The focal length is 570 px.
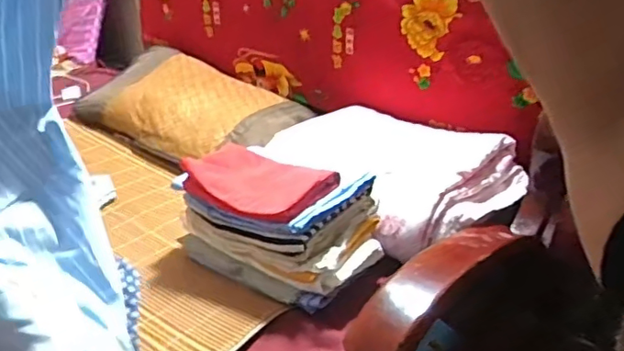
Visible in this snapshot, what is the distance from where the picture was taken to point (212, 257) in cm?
91.8

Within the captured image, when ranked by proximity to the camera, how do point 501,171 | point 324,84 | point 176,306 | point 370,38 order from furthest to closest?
point 324,84, point 370,38, point 501,171, point 176,306

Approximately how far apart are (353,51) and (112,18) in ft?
3.667

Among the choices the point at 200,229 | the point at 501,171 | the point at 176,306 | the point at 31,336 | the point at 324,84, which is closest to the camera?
the point at 31,336

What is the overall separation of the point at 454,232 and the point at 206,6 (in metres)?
0.996

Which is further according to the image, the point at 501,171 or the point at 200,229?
the point at 501,171

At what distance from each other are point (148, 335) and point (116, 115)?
760 millimetres

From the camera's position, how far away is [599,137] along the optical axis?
268 mm

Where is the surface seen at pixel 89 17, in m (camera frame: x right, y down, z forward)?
(-0.731, -0.517, 1.879)

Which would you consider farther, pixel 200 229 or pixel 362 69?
pixel 362 69

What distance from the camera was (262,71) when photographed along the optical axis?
4.884 ft

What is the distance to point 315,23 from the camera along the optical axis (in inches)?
52.23

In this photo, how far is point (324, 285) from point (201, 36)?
1026mm

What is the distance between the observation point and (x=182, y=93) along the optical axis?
140.2cm

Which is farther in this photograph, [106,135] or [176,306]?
[106,135]

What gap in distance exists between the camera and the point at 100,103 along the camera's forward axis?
145.0 cm

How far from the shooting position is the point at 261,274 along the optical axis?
2.820 feet

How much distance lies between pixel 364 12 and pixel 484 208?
52.7 cm

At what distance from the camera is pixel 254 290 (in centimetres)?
87.0

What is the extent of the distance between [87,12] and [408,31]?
47.01 inches

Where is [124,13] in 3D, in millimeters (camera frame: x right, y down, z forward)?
(-652, -563, 1987)

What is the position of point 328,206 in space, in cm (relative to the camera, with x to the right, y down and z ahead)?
(2.5, 4.5, 84.2)

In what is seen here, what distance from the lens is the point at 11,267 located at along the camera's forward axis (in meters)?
0.322
